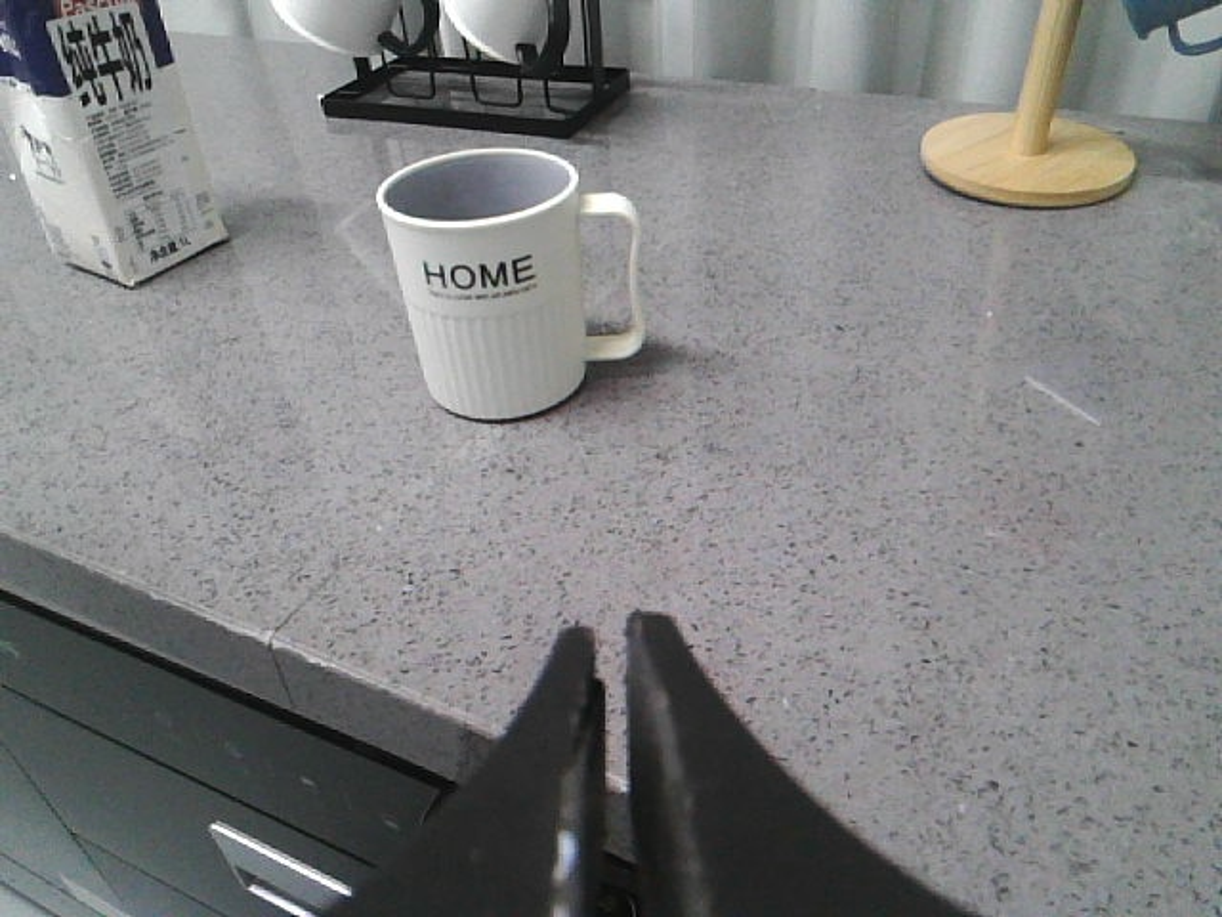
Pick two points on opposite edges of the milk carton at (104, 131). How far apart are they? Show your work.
Actual size ≈ 10.2 cm
Edges: (17, 158), (185, 107)
Apparent size = √((185 − 17)² + (158 − 107)²) = 176 px
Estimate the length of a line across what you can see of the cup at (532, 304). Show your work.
Actual size ≈ 11.1 cm
Edges: (491, 150), (558, 401)
Apparent size = √((558 − 491)² + (401 − 150)²) = 260 px
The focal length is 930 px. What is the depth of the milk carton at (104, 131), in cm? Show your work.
Distance from the camera = focal length × actual size / apparent size = 930 × 10.2 / 176 = 53.9 cm
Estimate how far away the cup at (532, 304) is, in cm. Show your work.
Distance from the camera = focal length × actual size / apparent size = 930 × 11.1 / 260 = 39.7 cm
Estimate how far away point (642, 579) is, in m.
0.33
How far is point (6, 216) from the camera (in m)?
0.67
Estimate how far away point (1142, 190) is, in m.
0.55
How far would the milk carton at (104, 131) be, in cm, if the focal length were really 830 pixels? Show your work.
Distance from the camera = focal length × actual size / apparent size = 830 × 10.2 / 176 = 48.1 cm
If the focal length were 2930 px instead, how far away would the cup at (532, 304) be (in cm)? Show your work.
Distance from the camera = focal length × actual size / apparent size = 2930 × 11.1 / 260 = 125.1 cm
